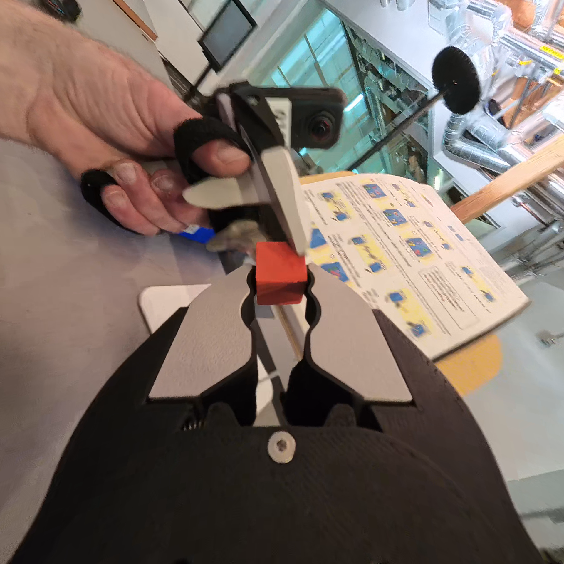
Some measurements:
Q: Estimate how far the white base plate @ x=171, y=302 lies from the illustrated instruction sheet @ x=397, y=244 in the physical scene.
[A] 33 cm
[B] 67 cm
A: [A]
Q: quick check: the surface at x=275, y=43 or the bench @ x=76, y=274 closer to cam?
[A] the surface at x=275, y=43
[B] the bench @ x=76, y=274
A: [B]
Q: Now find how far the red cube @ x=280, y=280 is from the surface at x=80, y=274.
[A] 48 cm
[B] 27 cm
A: [B]
